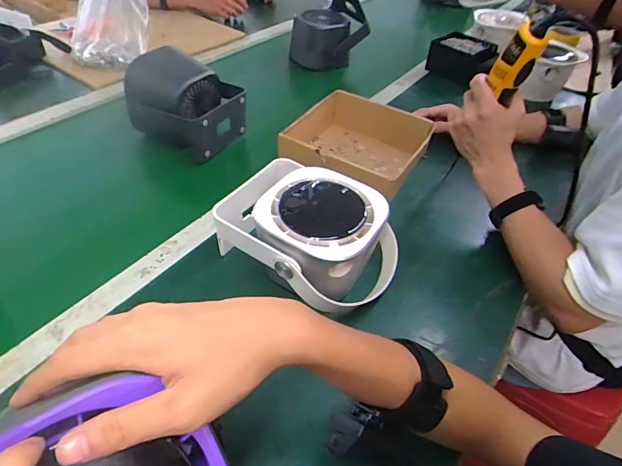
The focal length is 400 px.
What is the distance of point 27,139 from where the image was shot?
69.5 centimetres

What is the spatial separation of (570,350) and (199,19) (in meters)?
1.120

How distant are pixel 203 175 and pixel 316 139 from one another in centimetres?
22.8

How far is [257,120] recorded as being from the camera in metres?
1.060

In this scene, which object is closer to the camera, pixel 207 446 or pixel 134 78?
pixel 207 446

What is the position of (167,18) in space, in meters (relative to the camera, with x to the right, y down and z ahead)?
(-0.379, -0.567, 1.054)

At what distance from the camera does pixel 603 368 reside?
2.144 feet

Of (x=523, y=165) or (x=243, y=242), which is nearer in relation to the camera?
(x=243, y=242)

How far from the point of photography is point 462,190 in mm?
620

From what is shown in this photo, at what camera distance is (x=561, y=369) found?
0.656 meters

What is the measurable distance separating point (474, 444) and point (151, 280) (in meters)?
0.393

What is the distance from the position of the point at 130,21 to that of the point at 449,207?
792 millimetres

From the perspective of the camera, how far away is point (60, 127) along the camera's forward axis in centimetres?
74.4

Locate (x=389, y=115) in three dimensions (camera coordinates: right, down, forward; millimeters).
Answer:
(144, -215, 732)

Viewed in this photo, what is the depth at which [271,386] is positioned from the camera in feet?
1.263

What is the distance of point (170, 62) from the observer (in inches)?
25.44

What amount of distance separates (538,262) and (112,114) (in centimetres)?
79.9

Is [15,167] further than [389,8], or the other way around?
[389,8]

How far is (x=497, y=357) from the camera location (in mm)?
460

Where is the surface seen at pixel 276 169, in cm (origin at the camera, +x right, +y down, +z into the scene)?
(-4.8, -8.9, 55.9)

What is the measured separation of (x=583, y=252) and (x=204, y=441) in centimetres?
45.0

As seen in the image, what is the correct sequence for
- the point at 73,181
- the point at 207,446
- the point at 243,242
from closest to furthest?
the point at 207,446 → the point at 243,242 → the point at 73,181

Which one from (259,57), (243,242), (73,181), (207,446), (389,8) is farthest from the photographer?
(389,8)
